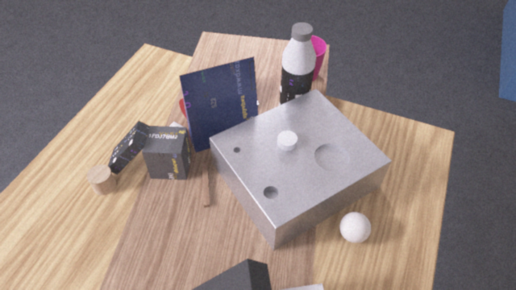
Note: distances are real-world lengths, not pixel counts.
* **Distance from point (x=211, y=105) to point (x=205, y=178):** 11.1 cm
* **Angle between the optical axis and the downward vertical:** 39 degrees
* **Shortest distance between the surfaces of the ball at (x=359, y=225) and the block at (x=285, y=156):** 1.7 cm
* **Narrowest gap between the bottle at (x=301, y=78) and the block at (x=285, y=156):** 0.9 cm
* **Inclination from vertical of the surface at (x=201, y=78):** 10 degrees
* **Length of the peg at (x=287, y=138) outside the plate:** 1.1 cm
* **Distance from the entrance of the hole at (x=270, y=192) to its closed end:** 1.2 cm
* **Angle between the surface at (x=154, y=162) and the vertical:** 0 degrees
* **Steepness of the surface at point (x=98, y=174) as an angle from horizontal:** 0 degrees
